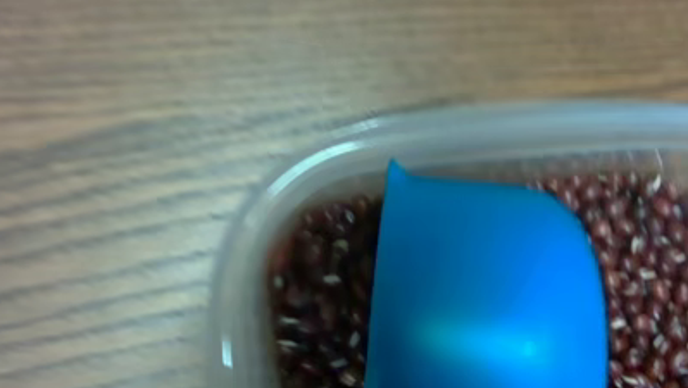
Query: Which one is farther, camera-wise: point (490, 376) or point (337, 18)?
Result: point (337, 18)
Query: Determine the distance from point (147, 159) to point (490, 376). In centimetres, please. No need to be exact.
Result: 14 centimeters
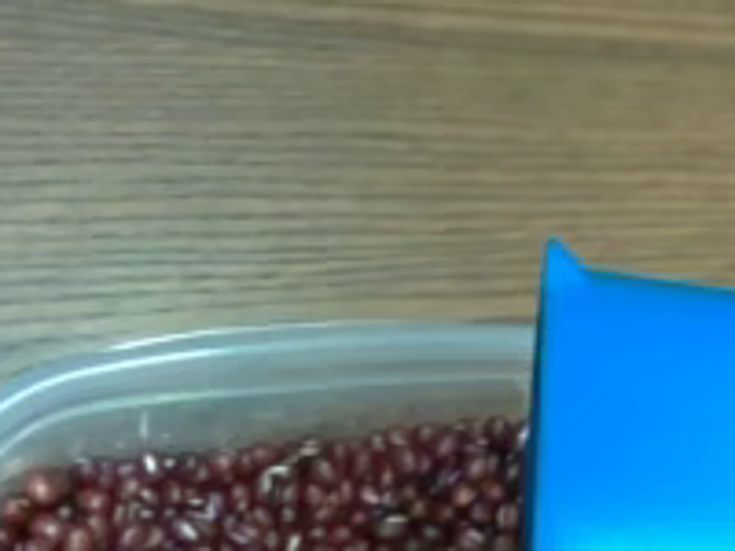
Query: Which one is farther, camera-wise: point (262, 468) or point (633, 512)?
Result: point (262, 468)
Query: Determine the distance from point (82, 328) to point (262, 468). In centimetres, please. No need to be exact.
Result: 6 centimeters
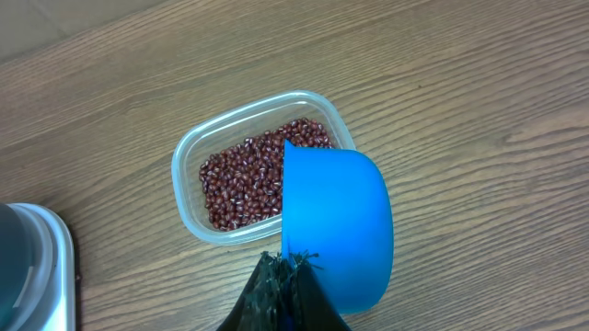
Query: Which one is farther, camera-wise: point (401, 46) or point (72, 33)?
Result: point (72, 33)
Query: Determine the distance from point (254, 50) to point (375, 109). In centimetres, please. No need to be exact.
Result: 18 centimeters
